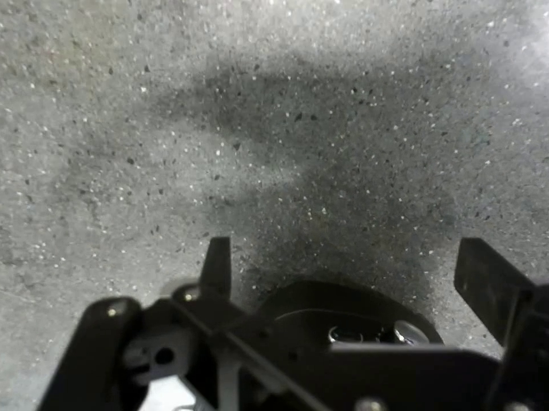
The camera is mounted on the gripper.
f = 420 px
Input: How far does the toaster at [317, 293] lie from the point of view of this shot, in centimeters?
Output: 28.9
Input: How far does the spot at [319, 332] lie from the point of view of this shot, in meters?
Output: 0.252
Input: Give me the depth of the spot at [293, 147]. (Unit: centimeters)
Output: 26.5
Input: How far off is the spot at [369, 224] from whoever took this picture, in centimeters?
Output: 28.7
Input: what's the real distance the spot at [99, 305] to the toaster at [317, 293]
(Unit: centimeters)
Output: 20.0
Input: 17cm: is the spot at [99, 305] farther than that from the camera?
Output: Nope.
